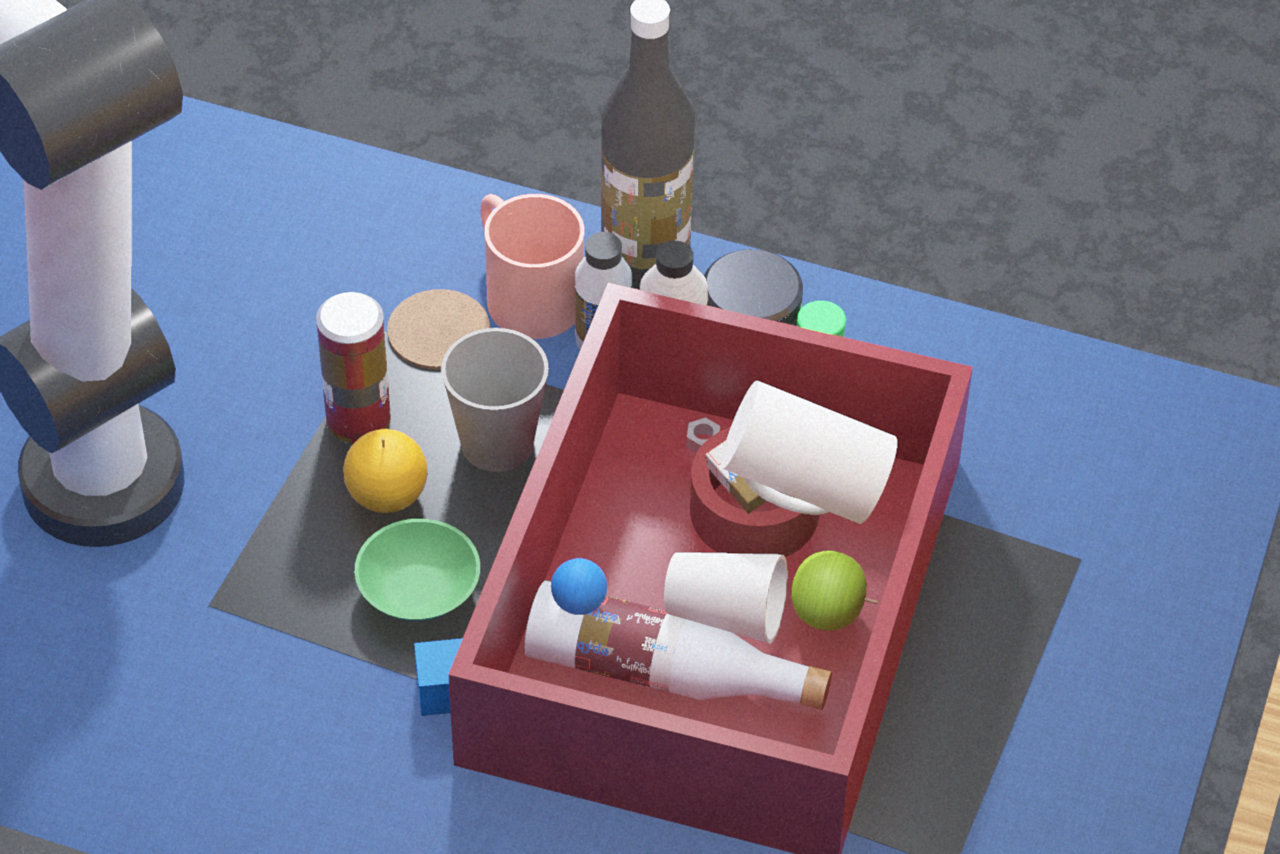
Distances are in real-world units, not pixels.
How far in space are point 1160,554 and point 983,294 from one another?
4.341 ft

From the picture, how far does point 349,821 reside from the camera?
2.439 m

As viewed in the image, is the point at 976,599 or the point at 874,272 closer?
the point at 976,599

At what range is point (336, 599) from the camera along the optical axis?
2568 millimetres

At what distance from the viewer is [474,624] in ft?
7.898

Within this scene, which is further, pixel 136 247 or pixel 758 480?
pixel 136 247

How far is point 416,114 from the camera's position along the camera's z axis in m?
4.084

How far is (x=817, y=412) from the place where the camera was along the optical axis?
8.121 ft

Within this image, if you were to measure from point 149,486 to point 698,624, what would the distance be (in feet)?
1.507

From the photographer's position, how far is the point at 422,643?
8.179ft

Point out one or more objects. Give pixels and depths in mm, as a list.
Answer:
- ball (579,586): 2454 mm
- can (755,285): 2737 mm

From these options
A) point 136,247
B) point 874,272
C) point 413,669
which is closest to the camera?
point 413,669

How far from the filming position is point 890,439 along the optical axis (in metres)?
2.486

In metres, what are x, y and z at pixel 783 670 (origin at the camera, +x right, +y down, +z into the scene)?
(0.109, 0.184, 2.472)

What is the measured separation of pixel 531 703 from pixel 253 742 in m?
0.243

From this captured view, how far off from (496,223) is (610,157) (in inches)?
4.93

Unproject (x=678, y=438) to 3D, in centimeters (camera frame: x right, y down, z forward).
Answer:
(3.1, 0.9, 267.3)

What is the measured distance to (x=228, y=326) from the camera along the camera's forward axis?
9.015 feet
